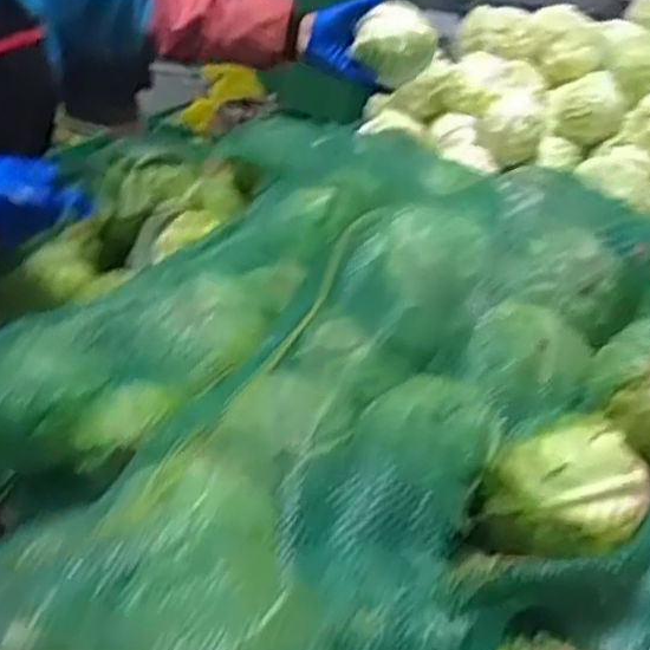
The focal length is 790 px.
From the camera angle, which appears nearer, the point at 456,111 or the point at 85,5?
the point at 85,5

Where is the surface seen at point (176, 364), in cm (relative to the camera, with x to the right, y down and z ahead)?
(-13.8, 3.9, 73.8)

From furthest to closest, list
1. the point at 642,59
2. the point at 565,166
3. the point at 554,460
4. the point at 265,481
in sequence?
the point at 642,59 > the point at 565,166 > the point at 265,481 > the point at 554,460

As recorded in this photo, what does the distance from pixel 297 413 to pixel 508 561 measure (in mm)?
246

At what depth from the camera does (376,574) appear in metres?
0.61

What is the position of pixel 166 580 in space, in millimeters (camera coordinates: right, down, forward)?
(-105, 171, 514)

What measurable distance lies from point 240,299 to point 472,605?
1.207 feet

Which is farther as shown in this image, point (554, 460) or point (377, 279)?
point (377, 279)

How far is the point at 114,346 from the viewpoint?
29.45 inches

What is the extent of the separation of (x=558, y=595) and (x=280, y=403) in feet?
0.96

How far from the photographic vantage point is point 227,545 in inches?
22.24

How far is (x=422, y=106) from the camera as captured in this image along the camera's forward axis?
4.982 feet

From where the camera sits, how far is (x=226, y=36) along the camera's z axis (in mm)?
1271

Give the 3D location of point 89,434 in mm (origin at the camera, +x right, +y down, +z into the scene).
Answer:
(-207, 98, 692)

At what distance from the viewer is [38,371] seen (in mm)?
736

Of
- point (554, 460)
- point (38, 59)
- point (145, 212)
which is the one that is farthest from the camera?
point (38, 59)

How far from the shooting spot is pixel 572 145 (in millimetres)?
1328

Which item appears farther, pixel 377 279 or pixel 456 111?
pixel 456 111

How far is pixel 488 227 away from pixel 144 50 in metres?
0.76

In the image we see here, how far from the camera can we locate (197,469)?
2.048 feet

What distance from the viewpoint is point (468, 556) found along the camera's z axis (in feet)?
2.10

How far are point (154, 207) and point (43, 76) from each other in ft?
1.21

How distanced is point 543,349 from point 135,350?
38.5 centimetres
